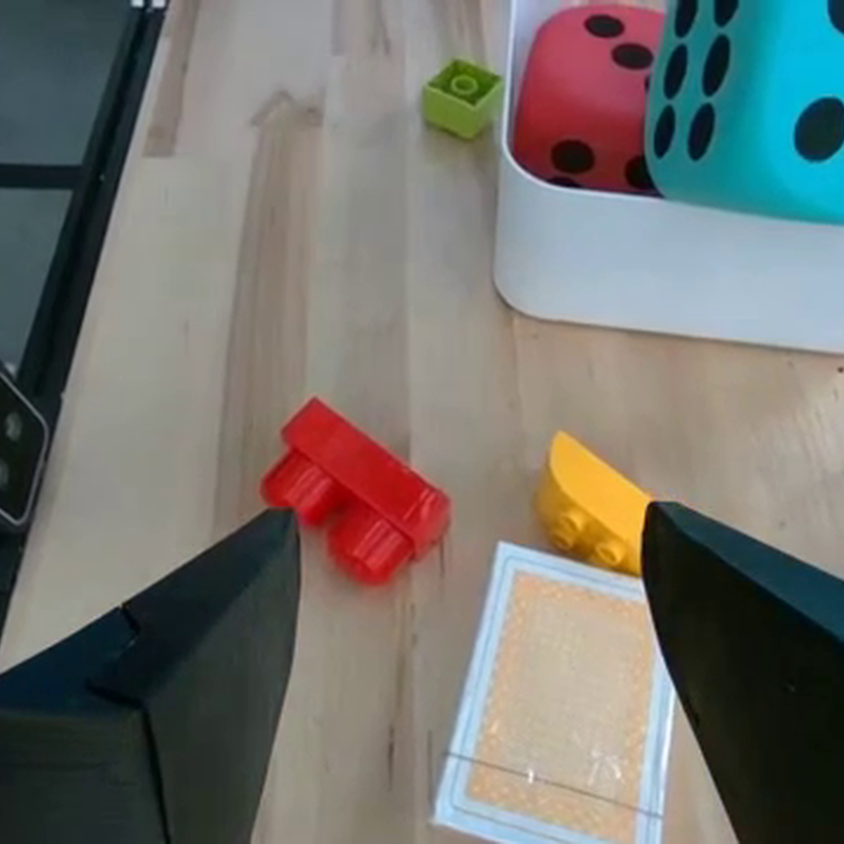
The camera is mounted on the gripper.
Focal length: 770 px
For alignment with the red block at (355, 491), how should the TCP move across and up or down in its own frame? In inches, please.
1.2 in to the left, 2.3 in down

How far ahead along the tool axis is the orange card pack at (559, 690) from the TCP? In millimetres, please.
100 mm

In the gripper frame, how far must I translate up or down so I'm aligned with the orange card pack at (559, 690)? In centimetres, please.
11.0 cm down

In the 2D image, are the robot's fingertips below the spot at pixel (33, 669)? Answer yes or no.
No

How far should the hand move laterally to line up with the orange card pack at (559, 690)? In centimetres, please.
3.4 cm to the right

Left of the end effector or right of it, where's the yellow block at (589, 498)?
Right

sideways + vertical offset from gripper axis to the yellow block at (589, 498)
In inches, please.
1.9 in to the right, 2.4 in down

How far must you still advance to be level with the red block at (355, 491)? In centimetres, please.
13.7 cm

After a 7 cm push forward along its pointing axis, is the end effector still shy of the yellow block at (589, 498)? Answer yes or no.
Yes

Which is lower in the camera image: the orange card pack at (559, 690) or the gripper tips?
The orange card pack at (559, 690)

